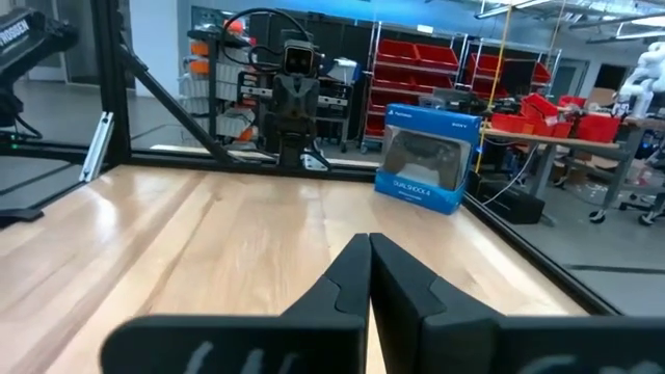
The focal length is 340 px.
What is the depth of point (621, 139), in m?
2.532
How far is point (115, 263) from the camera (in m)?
0.385
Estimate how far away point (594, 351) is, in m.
0.036
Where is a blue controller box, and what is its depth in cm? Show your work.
Pixel: (430, 143)
Opposite edges: (418, 203), (435, 109)
Span in pixels = sqrt((435 - 418)**2 + (203 - 109)**2) = 96 px
Real span ~ 18.1 cm
Distance = focal length * real span / span in pixels = 340 * 18.1 / 96 = 64.1 cm
